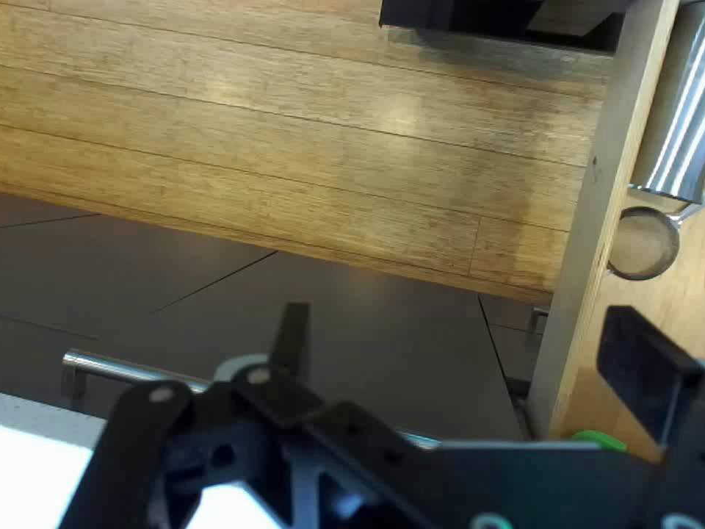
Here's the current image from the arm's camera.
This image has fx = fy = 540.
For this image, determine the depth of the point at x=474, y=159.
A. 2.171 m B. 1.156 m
B. 1.156 m
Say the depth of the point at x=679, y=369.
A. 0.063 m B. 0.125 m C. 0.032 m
B. 0.125 m
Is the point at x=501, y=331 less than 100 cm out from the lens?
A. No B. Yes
B. Yes
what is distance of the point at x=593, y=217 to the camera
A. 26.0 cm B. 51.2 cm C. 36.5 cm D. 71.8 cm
B. 51.2 cm
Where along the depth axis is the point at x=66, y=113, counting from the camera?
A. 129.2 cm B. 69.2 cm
A. 129.2 cm
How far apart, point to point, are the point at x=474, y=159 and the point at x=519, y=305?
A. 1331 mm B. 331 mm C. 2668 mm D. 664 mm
B. 331 mm
